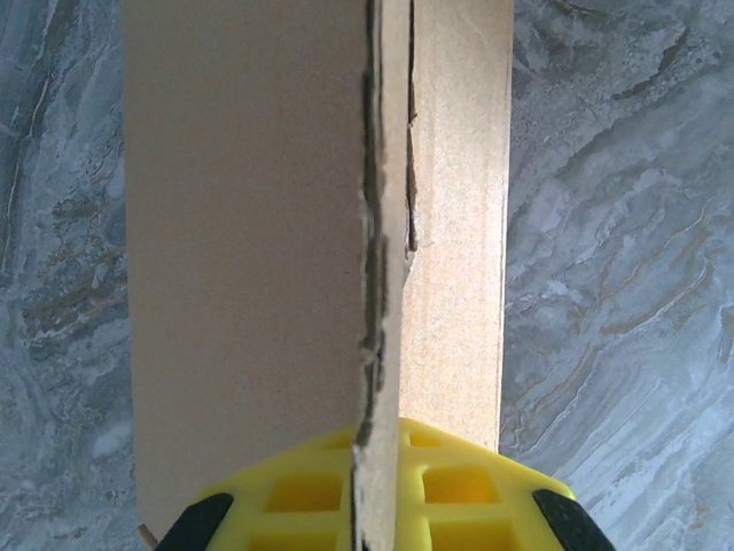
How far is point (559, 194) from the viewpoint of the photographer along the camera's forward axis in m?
0.205

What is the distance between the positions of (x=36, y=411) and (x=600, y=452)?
1.052 feet

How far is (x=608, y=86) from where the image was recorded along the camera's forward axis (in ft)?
0.652

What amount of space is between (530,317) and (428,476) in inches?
6.07

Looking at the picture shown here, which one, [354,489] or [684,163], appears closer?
[354,489]

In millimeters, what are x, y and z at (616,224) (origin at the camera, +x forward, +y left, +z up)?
(200, -109, 23)

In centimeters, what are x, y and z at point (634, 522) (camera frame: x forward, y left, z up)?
(20.1, -11.9, -11.2)

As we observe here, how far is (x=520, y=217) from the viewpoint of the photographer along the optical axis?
0.209 m

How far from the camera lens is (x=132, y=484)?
261 mm

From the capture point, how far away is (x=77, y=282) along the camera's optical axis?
26.6cm

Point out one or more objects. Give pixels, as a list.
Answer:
- box [252,253]

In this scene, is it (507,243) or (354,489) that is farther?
(507,243)

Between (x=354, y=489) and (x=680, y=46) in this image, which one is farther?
(x=680, y=46)

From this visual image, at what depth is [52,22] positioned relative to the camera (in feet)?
0.867

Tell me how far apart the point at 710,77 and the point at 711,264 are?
80 mm

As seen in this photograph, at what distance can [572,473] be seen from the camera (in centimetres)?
20.7

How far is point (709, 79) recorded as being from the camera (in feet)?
0.623
